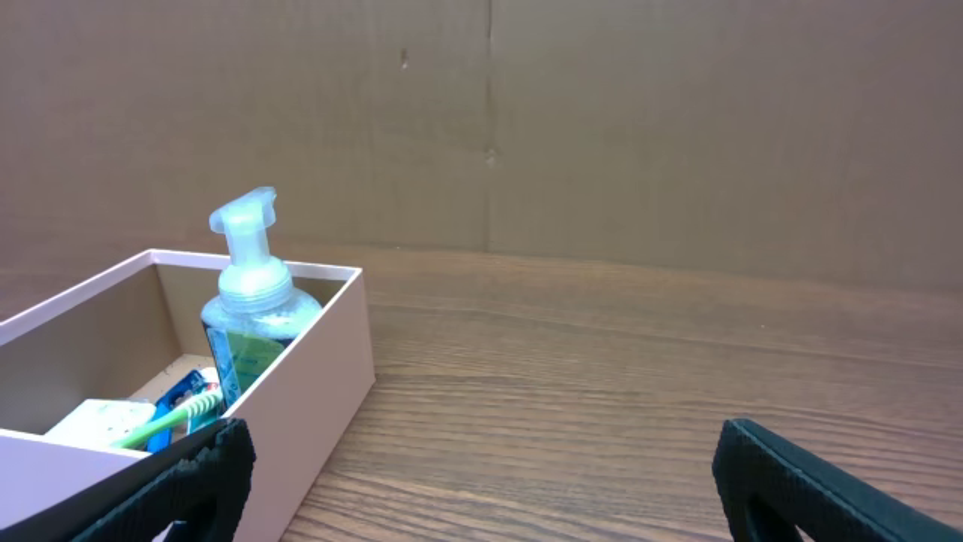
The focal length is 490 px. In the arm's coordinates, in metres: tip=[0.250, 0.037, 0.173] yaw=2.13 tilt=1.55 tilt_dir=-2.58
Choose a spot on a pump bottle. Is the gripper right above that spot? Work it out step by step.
Pump bottle: pixel (247, 301)
Going straight down, the gripper lands: below the image
Gap right in the image ≈ -0.140 m
Gap up in the image ≈ 0.185 m
Image right, in the arm's axes = (cos(yaw), sin(yaw)) = (cos(2.13), sin(2.13)) = (-0.531, 0.848)
Image up, in the arm's axes = (-sin(yaw), cos(yaw)) = (-0.848, -0.531)
Move = gap right × image right + gap up × image up = -0.140 × (-0.531, 0.848) + 0.185 × (-0.848, -0.531) = (-0.083, -0.217) m
Target = tip + move = (0.250, 0.037) + (-0.083, -0.217) = (0.167, -0.180) m
Distance to move = √((-0.083)² + (-0.217)²) = 0.232 m
Lined up (within 0.02 m)? 0.232 ≥ 0.02, so no
